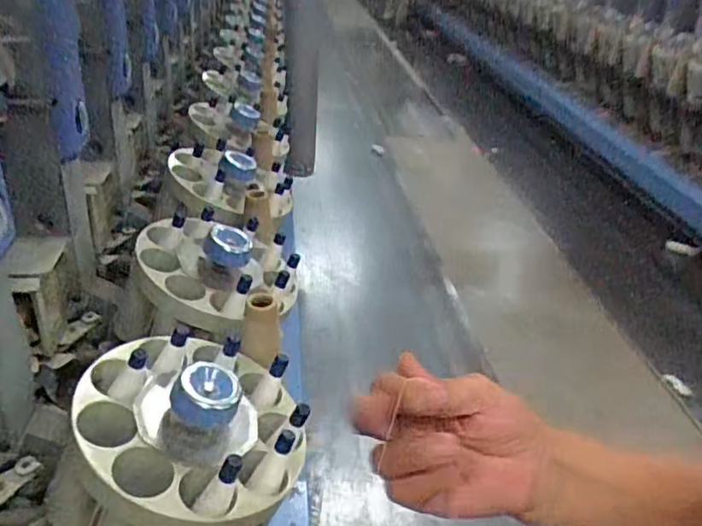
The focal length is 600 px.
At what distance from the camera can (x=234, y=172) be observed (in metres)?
1.058

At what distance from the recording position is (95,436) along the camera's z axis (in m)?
0.564

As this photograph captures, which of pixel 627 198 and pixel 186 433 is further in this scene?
pixel 627 198

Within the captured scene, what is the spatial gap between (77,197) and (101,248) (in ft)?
0.941

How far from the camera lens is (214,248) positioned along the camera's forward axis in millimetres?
848

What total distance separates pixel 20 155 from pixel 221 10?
37.64 inches

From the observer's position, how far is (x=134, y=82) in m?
1.214

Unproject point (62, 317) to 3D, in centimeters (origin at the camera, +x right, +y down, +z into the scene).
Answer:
(-45.9, 8.6, 95.5)

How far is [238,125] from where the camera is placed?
1247mm

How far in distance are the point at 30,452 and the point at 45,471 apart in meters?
0.031

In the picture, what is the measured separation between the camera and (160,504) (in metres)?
0.540

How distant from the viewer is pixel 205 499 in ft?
1.871

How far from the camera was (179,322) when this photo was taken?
2.617 ft

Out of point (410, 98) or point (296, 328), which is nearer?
point (296, 328)

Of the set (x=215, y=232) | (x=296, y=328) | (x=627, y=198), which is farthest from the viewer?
(x=627, y=198)

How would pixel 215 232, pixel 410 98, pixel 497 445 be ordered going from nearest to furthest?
pixel 497 445 < pixel 215 232 < pixel 410 98

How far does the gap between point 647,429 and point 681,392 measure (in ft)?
0.556

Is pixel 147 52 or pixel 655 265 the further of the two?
pixel 655 265

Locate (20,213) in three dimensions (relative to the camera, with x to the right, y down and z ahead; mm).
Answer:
(-456, -69, 829)

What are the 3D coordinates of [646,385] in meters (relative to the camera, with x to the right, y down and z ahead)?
(0.988, 0.410, 2.008)

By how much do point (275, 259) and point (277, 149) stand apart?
0.422 m

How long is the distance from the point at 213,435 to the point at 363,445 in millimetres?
1049

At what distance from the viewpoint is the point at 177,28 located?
60.91 inches
